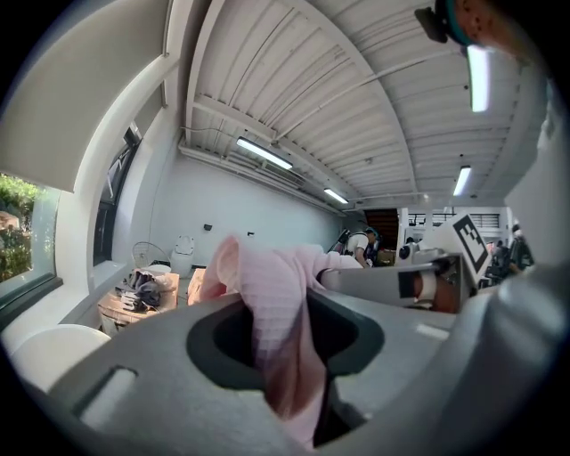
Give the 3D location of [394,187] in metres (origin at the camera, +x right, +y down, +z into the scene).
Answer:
(3.023, -1.021, 3.037)

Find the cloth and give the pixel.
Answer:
(272, 304)

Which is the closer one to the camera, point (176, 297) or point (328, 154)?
point (176, 297)

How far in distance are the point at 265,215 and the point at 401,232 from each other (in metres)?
4.52

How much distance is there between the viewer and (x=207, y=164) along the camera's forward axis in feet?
9.21

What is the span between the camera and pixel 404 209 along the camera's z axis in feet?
12.25

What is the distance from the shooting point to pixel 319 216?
513.6 cm

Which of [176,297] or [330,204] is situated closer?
[176,297]

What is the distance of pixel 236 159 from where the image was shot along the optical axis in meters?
2.83

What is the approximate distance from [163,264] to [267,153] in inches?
125.39

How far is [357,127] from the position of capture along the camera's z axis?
5.366 feet

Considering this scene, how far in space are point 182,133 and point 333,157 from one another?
313.8cm

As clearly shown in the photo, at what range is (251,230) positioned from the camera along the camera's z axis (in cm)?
354.9

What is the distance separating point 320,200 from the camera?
4744mm

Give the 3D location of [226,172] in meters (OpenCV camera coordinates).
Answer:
(-1.455, -1.319, 3.124)

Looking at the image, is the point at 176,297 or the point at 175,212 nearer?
the point at 176,297

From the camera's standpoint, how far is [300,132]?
2.03 m

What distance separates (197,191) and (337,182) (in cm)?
341.0
